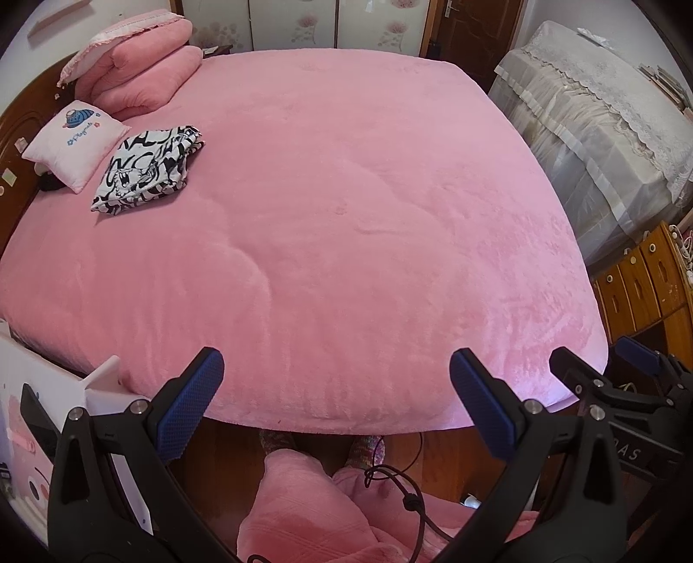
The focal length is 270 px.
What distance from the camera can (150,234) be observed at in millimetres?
532

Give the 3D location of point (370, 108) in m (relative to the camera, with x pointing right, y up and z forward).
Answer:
(0.106, 0.650, 0.868)

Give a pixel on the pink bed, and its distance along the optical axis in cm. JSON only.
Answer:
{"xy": [346, 243], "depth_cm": 55.1}

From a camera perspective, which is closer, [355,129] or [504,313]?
[504,313]

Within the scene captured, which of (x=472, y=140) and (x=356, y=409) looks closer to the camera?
(x=356, y=409)

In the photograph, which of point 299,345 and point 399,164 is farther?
point 399,164

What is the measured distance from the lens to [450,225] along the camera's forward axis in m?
0.60

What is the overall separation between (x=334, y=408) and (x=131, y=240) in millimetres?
624

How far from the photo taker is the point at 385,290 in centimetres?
50.8

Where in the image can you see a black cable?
(406, 498)

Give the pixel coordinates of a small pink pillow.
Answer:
(76, 143)

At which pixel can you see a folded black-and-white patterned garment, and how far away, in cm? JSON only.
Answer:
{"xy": [145, 169], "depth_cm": 57.1}

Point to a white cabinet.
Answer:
[108,393]

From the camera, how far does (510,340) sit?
0.47m

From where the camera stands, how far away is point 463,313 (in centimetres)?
49.4

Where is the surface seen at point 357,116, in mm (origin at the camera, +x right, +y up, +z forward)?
(54, 575, 826)

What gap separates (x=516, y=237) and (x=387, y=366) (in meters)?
0.50

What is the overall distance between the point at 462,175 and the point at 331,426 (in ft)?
2.45

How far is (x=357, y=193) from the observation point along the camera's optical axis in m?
0.62

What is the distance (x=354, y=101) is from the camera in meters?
0.90

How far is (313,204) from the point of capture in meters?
0.60

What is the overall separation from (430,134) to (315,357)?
2.670ft
